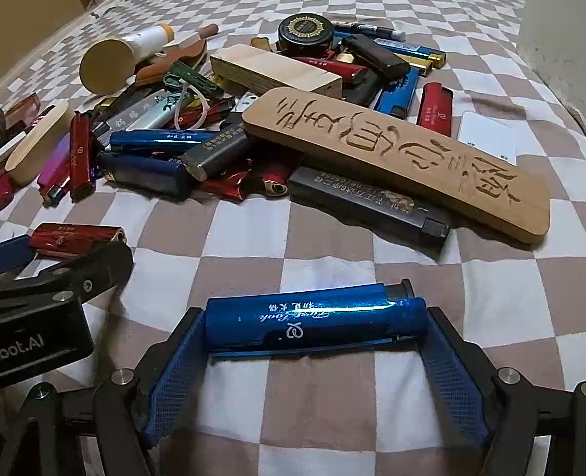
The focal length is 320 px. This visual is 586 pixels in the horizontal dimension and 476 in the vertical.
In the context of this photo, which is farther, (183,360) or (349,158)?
(349,158)

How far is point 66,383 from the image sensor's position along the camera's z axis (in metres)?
0.107

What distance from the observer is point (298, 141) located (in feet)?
0.491

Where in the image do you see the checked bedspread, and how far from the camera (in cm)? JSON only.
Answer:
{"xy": [543, 302], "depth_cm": 9.8}

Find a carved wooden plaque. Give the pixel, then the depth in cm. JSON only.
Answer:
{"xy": [394, 158], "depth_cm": 13.7}

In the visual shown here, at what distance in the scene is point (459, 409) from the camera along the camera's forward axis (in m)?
0.069

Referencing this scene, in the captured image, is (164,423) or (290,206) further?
(290,206)

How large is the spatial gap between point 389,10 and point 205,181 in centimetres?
34.9

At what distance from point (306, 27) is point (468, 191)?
0.658ft

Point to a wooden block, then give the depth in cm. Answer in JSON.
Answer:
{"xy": [277, 71], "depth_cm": 19.4}

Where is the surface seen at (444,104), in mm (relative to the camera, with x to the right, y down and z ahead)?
(98, -87, 175)

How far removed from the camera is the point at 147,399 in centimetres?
6.6

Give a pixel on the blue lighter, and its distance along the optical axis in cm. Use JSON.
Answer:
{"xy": [312, 320], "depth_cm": 10.4}

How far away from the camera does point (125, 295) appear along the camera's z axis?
13.2 centimetres

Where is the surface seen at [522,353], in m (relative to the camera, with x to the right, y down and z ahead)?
(0.084, 0.044, 0.089)

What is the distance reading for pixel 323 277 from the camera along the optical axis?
0.125 metres

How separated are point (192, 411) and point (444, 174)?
0.143 metres

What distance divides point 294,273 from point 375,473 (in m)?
0.083

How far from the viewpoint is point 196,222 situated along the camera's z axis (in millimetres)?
155

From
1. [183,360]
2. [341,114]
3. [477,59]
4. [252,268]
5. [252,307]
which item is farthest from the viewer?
[477,59]

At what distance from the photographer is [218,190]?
6.44 inches
